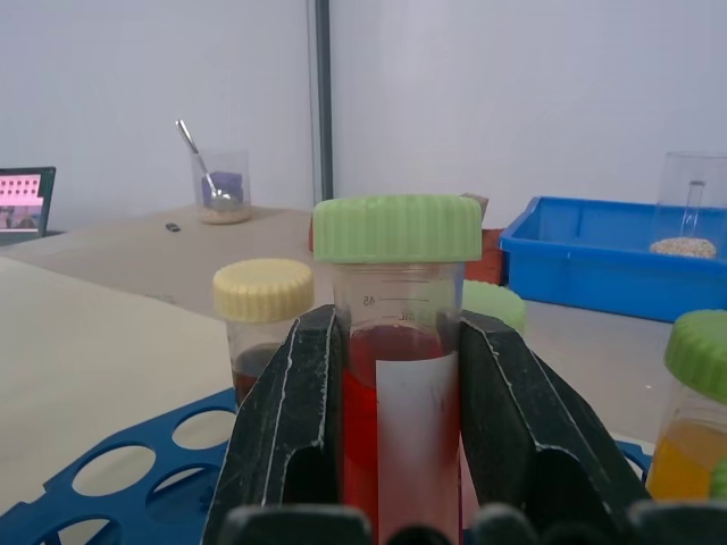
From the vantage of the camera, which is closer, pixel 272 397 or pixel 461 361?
pixel 272 397

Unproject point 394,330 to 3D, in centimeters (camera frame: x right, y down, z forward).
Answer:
(0.7, 1.1, 8.0)

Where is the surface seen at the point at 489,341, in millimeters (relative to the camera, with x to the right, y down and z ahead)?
(22, 12, 76)

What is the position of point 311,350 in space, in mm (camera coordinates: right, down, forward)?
(-8, 13, 75)

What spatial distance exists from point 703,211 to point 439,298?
19.05 inches

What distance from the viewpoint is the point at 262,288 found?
0.488ft

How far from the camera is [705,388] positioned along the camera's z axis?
0.366 ft

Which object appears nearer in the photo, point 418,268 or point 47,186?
point 418,268

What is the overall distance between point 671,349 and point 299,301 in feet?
0.370

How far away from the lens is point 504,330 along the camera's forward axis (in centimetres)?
7.9

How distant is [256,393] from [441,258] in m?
0.037

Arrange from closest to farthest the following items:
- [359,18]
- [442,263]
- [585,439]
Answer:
[585,439] → [442,263] → [359,18]

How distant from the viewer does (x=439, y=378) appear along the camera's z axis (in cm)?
8.2

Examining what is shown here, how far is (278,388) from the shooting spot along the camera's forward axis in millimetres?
65

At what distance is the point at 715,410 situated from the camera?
113 mm

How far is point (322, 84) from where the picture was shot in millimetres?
875

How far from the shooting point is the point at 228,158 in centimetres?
71.1

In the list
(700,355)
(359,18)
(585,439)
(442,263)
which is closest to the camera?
(585,439)

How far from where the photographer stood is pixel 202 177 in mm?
703

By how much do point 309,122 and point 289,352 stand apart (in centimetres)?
89.3

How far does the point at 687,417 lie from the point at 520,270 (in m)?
0.286

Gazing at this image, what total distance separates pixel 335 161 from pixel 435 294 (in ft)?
2.896

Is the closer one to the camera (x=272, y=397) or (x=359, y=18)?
(x=272, y=397)
